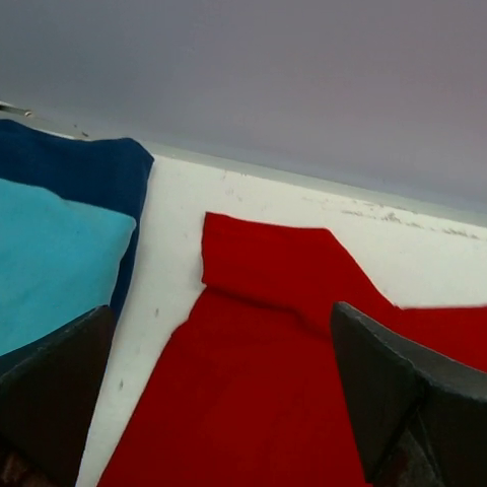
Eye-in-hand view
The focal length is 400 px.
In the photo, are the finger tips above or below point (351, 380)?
above
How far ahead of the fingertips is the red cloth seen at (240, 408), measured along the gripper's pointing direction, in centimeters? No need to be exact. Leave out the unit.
3
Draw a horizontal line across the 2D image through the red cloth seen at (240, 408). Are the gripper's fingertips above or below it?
above
